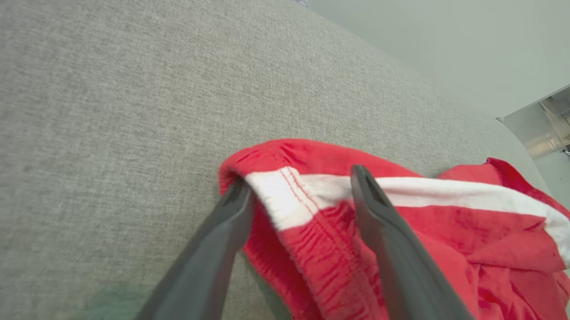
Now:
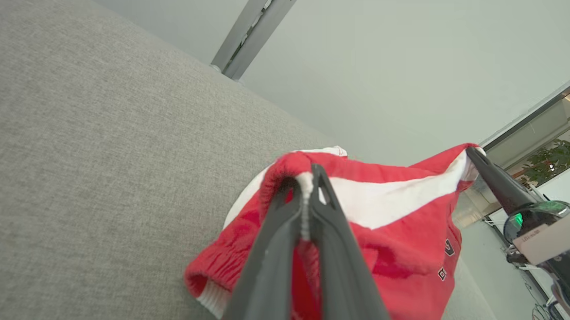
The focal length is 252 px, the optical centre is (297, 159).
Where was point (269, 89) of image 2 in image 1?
[338, 9]
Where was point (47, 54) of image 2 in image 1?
[83, 22]
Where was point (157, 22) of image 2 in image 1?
out of view
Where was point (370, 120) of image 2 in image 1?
[463, 41]
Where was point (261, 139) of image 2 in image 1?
[362, 102]
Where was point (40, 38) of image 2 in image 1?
out of view
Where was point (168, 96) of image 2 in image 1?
[247, 59]
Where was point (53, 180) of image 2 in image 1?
[138, 235]
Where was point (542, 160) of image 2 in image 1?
out of view
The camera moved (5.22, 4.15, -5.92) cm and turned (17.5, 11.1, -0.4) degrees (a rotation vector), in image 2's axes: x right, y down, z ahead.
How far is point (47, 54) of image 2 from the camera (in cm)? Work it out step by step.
In image 1: (83, 22)
Lens distortion: too large to triangulate
Depth: about 16.7 cm
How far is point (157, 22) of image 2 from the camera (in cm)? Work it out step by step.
In image 1: out of view, so can't triangulate
Depth: about 51.6 cm
